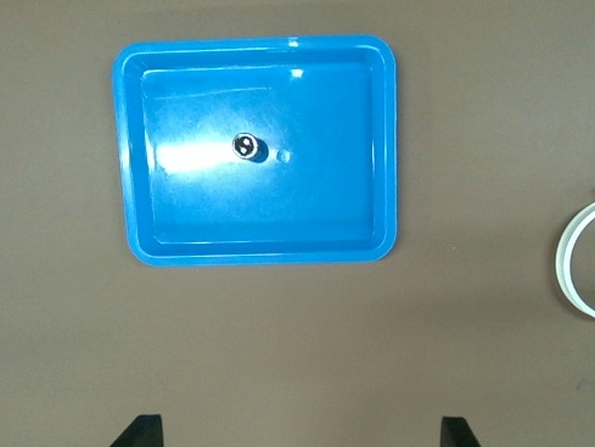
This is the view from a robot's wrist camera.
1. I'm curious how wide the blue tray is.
It's about 337 mm across.
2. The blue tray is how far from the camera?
604 mm from the camera.
